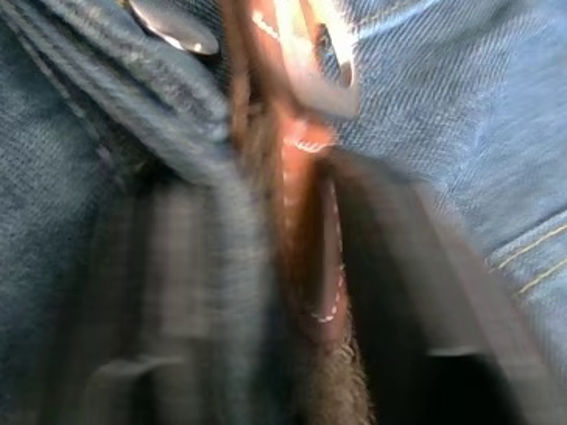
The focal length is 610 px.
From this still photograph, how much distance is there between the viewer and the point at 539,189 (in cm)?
14.4

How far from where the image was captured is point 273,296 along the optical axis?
89 mm

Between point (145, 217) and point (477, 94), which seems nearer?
point (145, 217)

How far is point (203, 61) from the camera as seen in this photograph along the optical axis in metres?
0.092

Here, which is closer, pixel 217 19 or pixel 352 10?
pixel 217 19

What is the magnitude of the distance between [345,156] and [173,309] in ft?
0.131

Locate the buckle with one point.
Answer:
[279, 5]

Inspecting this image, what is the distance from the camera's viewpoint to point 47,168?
85 mm

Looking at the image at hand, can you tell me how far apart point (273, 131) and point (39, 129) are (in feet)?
0.113

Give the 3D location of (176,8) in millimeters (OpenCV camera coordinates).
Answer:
(-17, -33, 97)

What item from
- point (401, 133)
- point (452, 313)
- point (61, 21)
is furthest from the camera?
point (401, 133)

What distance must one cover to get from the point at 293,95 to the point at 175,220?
2.9cm

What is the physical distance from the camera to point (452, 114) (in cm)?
13.3

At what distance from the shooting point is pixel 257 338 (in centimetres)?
8.7

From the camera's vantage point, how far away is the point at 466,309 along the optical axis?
0.065 m

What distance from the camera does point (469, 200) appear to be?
13.1 cm

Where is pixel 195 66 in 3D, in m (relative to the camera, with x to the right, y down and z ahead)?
(-0.013, -0.022, 0.090)

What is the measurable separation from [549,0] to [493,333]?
136 mm
